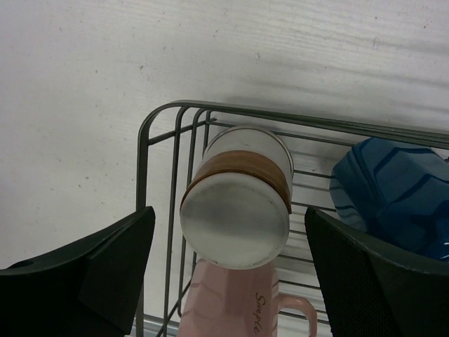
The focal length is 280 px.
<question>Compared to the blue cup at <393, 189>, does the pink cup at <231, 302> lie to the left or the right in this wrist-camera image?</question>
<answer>left</answer>
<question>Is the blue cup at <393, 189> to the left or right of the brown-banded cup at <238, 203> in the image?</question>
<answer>right</answer>
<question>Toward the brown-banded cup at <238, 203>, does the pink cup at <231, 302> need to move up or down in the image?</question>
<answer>up</answer>
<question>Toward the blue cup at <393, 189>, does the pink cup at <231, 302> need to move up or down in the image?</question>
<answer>up</answer>
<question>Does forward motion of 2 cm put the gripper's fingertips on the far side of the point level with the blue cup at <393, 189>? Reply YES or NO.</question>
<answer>YES</answer>
